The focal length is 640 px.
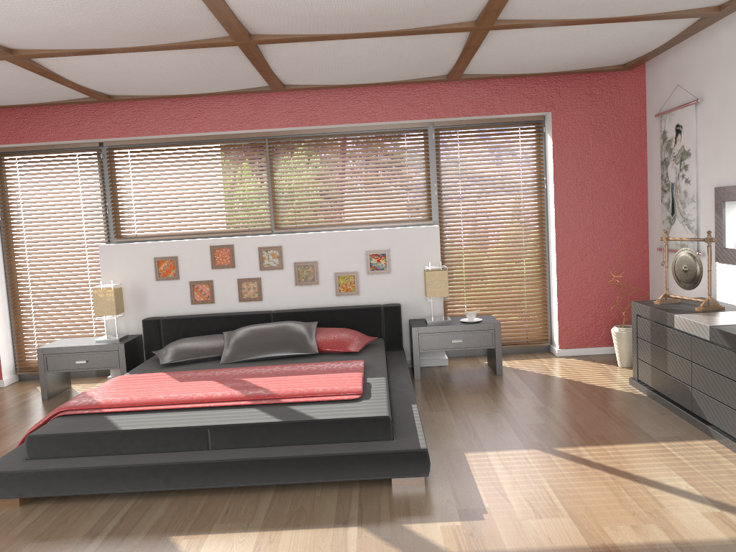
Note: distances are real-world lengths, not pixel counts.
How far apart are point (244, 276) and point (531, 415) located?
266 cm

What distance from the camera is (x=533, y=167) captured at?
5.61 metres

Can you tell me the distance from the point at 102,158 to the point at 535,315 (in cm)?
410

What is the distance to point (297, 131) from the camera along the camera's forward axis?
18.3ft

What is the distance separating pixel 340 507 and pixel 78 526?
1172mm

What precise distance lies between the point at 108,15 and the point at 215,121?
7.86 ft

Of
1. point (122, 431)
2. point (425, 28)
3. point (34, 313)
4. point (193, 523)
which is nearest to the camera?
point (193, 523)

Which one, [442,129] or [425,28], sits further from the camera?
[442,129]

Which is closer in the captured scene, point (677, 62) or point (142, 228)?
point (677, 62)

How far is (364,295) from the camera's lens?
17.8ft

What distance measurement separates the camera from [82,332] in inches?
227

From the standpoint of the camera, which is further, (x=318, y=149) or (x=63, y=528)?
(x=318, y=149)

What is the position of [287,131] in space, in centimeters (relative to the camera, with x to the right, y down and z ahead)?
(-71, -127, 557)

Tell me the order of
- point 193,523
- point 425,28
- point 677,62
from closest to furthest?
point 193,523
point 425,28
point 677,62

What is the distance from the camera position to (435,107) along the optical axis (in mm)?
5390

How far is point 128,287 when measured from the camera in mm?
5447

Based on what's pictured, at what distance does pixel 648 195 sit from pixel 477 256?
1.52 metres

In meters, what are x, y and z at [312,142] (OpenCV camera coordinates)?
(-0.49, -1.17, 5.59)

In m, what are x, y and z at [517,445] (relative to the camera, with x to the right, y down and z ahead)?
(0.83, 0.94, 3.53)

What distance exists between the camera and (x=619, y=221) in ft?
17.9

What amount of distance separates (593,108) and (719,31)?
125 centimetres

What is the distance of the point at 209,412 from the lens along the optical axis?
341cm

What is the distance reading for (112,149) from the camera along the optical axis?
18.4 feet
